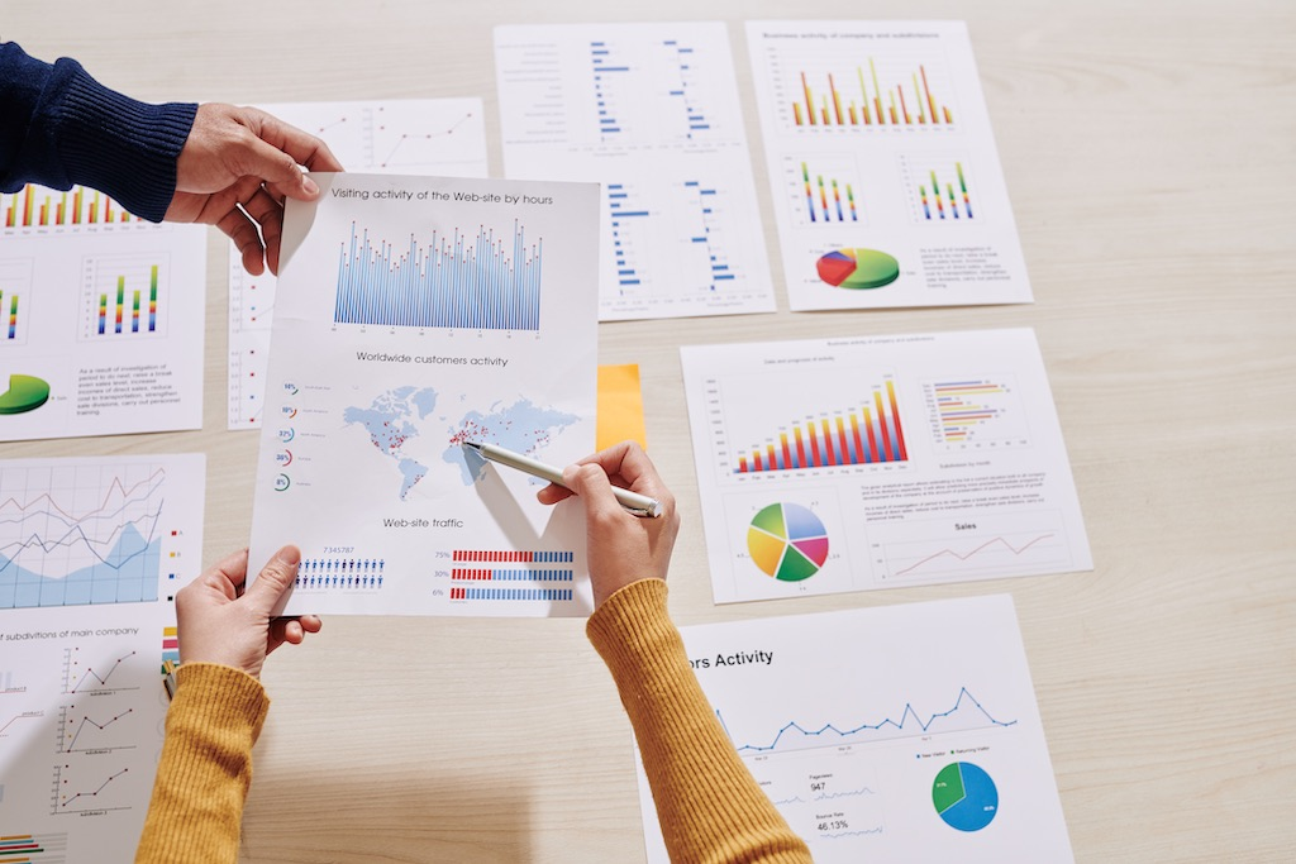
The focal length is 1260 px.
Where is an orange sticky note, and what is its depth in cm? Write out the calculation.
Location: (619, 407)
Edges: (618, 442), (619, 366)
Size in pixels = √((619 − 618)² + (442 − 366)²) = 76 px
Actual size ≈ 5.9 cm
Depth = focal length × actual size / size in pixels = 1260 × 5.9 / 76 = 97.8 cm
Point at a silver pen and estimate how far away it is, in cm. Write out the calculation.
Location: (554, 477)
Edges: (465, 443), (658, 510)
Size in pixels = √((658 − 465)² + (510 − 443)²) = 204 px
Actual size ≈ 13.2 cm
Depth = focal length × actual size / size in pixels = 1260 × 13.2 / 204 = 81.5 cm
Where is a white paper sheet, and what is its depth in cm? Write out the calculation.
Location: (427, 383)
Edges: (408, 612), (453, 181)
Size in pixels = √((453 − 408)² + (612 − 181)²) = 433 px
Actual size ≈ 28.7 cm
Depth = focal length × actual size / size in pixels = 1260 × 28.7 / 433 = 83.5 cm
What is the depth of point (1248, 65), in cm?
117.3
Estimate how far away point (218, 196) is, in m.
0.872
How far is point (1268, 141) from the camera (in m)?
1.144
